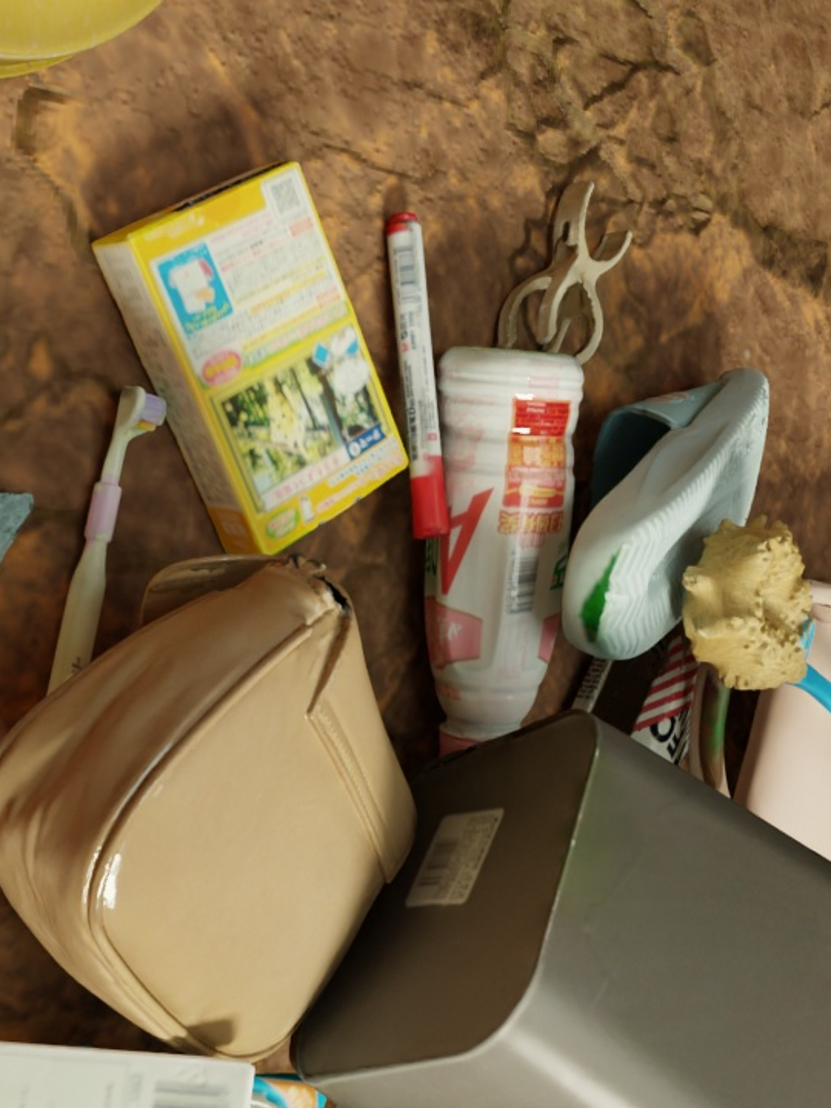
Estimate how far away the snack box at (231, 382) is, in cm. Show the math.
Edges: (187, 198), (328, 521)
Actual span ~ 14.4 cm
Apparent span = sqrt((328 - 187)**2 + (521 - 198)**2) = 352 px
Focal length ~ 1410 px
Depth = focal length * actual span / apparent span = 1410 * 14.4 / 352 = 57.7 cm
